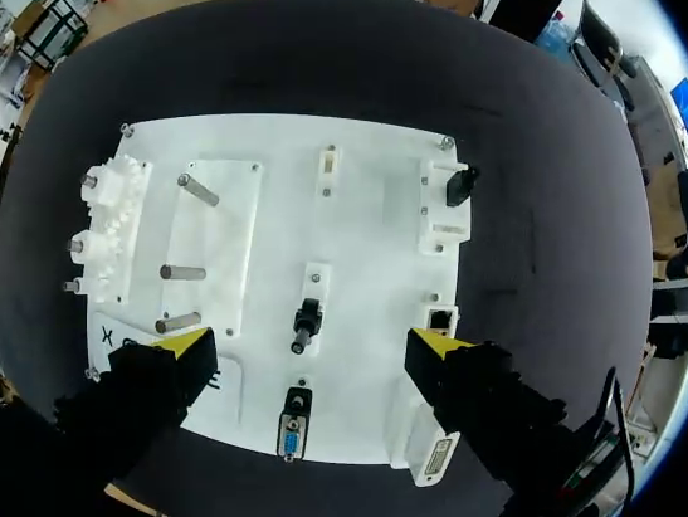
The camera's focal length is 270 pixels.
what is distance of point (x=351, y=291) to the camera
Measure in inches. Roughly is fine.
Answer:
7 inches
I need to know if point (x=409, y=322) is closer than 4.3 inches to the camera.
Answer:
no
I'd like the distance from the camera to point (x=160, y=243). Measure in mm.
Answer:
161 millimeters
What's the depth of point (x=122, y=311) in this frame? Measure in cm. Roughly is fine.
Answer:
15 centimeters
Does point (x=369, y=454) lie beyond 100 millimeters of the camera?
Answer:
yes
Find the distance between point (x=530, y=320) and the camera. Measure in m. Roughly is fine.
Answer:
0.18 meters
